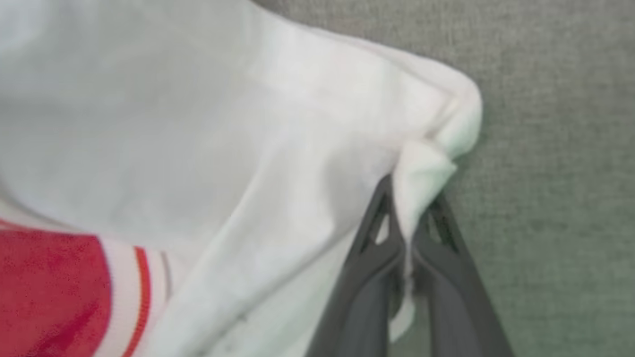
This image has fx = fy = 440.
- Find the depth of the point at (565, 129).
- 9.4 cm
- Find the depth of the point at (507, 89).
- 9.8 cm
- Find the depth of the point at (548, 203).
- 9.5 cm
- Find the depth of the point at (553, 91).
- 9.4 cm
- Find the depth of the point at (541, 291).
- 9.6 cm
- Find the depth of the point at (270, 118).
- 11.3 cm
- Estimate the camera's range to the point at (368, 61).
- 10.4 cm
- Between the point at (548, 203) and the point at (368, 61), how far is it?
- 5.5 cm
